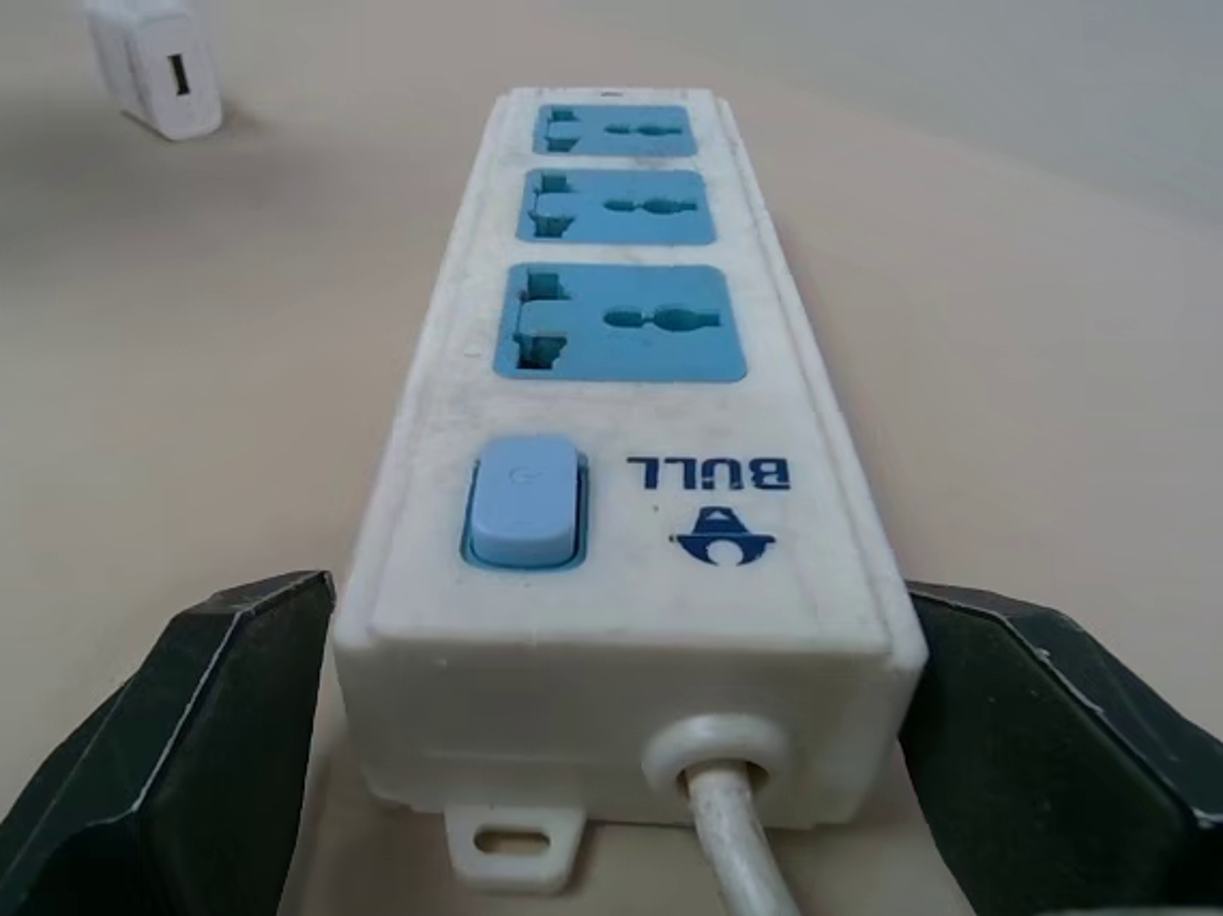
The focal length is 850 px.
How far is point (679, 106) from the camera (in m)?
0.184
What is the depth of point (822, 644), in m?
0.075
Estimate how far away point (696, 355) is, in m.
0.111
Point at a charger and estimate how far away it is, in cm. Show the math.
Location: (164, 63)
Edges: (105, 77), (209, 53)
Size in pixels = √((209 − 105)² + (77 − 53)²) = 107 px
True size ≈ 3.5 cm
Depth = focal length × true size ÷ size in pixels = 850 × 3.5 ÷ 107 = 27.8 cm
